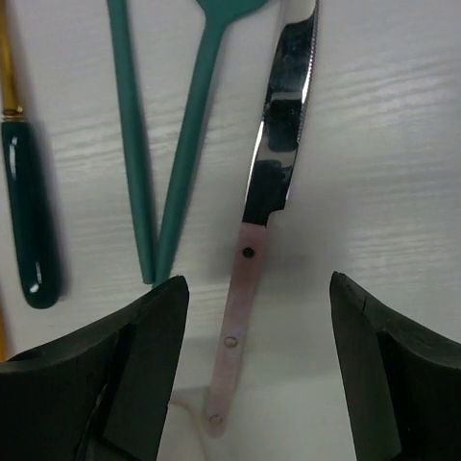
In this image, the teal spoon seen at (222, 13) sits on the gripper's left.
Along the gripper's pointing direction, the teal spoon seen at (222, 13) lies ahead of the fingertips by 8.1 centimetres.
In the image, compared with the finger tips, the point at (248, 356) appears lower.
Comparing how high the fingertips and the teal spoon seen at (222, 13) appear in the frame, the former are lower.
